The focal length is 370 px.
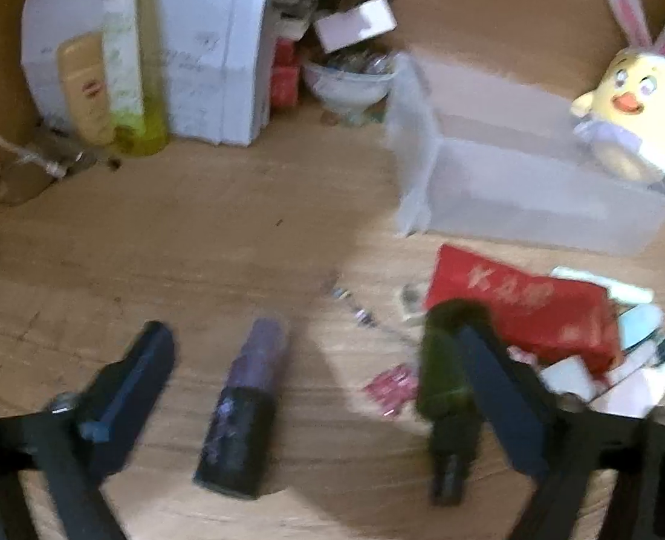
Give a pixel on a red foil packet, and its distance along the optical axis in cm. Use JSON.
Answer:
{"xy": [523, 311], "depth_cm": 19.5}

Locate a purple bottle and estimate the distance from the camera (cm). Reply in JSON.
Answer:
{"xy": [246, 408], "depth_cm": 13.6}

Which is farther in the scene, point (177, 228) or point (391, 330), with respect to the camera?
point (177, 228)

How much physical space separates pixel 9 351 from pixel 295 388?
0.163m

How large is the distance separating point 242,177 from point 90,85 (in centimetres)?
15.0

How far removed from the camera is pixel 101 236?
212mm

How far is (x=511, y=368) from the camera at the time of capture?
3.16 inches

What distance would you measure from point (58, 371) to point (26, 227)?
0.128 metres

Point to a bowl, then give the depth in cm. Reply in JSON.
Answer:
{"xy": [349, 80], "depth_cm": 30.3}

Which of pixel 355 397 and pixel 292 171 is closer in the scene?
pixel 355 397

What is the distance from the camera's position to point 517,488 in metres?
0.144

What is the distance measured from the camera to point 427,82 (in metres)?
0.309

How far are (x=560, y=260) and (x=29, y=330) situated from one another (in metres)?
0.368

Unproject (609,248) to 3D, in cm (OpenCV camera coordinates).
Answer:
(24.6, -1.0, 26.3)

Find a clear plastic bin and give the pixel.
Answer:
(529, 188)

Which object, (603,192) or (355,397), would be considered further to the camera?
(603,192)

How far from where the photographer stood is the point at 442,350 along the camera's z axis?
0.156 metres

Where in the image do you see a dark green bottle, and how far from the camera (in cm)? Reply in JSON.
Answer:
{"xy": [446, 371], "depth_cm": 14.7}

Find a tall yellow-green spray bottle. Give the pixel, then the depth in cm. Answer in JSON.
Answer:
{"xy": [129, 31], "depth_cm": 19.2}

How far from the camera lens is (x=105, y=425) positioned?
6.3cm

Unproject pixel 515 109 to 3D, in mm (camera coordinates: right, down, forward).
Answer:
(191, -158, 322)

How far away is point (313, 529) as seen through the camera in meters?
0.128

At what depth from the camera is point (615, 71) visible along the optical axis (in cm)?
31.8
